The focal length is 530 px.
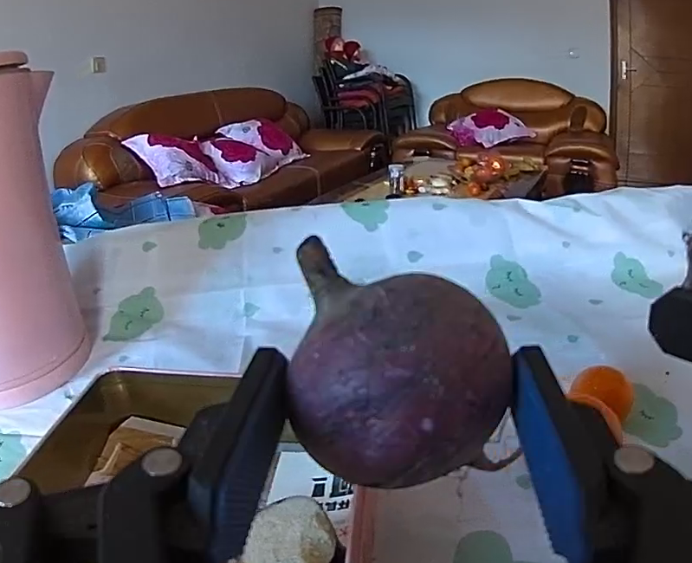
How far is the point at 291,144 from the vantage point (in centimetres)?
320.4

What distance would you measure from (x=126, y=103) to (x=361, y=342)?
312.9 centimetres

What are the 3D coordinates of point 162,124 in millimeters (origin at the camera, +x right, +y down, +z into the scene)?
(-1026, -836, 2702)

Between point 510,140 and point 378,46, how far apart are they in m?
1.73

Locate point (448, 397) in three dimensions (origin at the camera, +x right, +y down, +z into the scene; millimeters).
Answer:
(19, 22, 97)

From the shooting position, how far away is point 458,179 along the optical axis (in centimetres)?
208.9

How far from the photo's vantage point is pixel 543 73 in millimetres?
3823

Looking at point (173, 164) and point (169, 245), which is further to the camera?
point (173, 164)

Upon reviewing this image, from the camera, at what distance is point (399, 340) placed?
10.0 cm

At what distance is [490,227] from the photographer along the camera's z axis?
46.6 centimetres

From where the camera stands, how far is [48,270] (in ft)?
1.08

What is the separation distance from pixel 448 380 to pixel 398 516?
0.509 ft

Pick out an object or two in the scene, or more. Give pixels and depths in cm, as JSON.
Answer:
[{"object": "round purple fruit", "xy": [401, 379], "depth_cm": 9.7}]

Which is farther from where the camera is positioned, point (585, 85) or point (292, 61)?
point (292, 61)

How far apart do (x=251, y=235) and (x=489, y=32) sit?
4145 millimetres

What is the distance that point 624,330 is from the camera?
35.4cm

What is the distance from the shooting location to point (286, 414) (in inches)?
4.35

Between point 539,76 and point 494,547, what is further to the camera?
point 539,76
